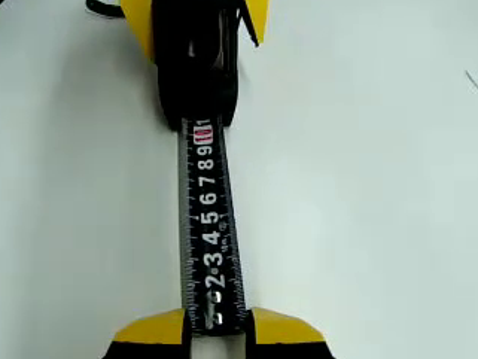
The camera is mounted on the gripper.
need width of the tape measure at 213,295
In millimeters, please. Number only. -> 23
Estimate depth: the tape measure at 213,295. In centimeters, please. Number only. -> 11.8
